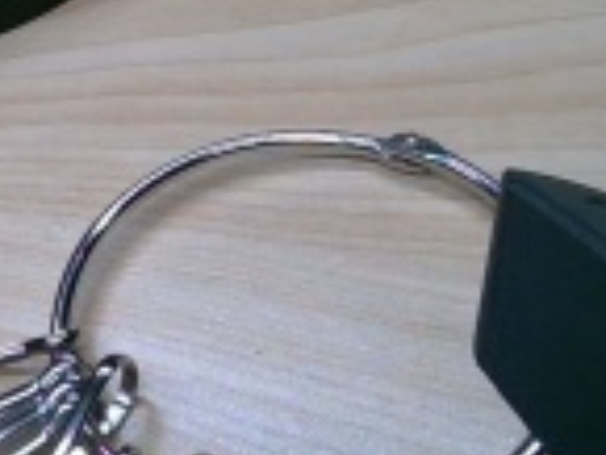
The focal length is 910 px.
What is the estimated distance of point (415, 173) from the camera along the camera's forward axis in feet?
0.59

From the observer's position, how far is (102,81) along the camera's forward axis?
217mm

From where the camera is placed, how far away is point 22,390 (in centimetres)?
14.9

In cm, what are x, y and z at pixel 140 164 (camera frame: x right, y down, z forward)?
(-3.5, -1.4, 19.4)

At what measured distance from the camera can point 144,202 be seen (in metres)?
0.19

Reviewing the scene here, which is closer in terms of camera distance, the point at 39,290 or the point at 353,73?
the point at 39,290

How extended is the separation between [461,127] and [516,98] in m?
0.01

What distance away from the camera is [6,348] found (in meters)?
0.16

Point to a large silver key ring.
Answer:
(277, 340)

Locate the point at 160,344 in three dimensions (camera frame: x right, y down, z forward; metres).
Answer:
(-0.025, 0.021, 0.161)

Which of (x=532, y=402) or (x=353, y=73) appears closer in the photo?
(x=532, y=402)

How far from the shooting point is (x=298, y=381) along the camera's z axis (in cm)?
15.3

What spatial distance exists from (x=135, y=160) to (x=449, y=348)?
3.13 inches

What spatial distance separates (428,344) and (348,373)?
0.045 ft

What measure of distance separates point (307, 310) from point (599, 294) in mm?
79

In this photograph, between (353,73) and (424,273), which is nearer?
(424,273)

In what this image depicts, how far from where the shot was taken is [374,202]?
0.18 metres

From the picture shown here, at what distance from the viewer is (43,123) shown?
209 millimetres
